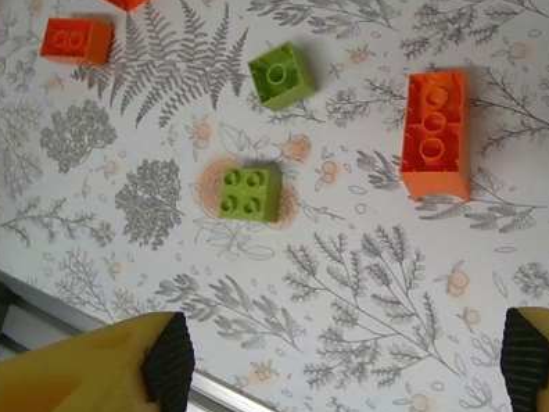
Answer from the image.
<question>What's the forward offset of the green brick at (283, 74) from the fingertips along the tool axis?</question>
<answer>26.1 centimeters.</answer>
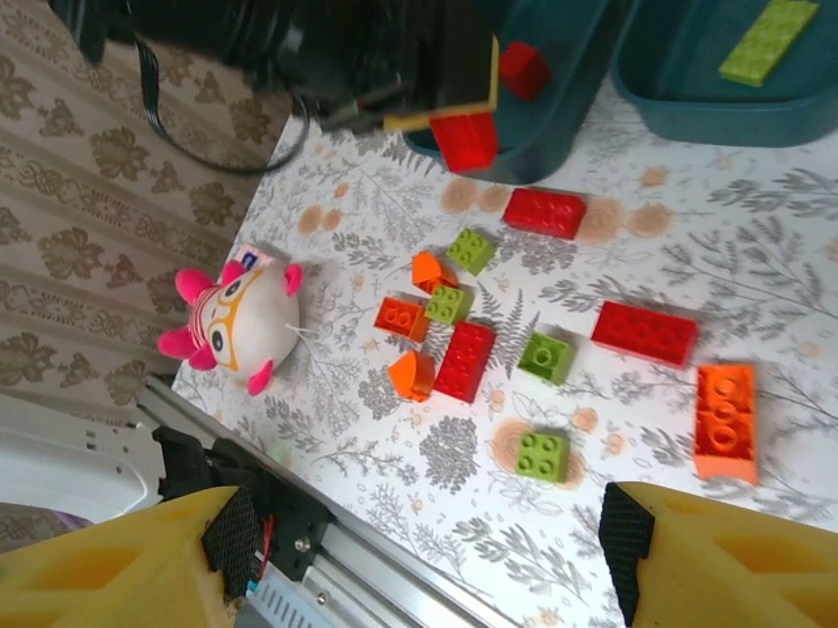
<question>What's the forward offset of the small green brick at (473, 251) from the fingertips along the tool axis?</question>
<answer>36.7 centimeters.</answer>
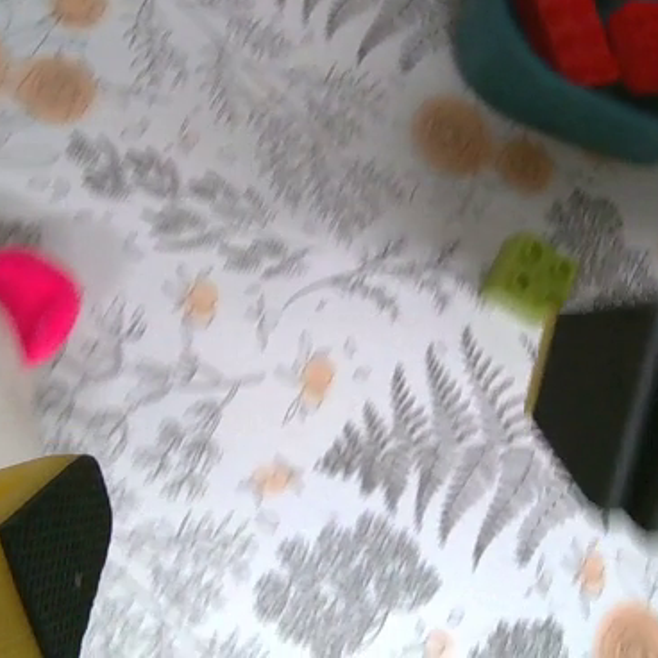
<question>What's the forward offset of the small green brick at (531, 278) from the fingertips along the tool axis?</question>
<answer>20.2 centimeters.</answer>
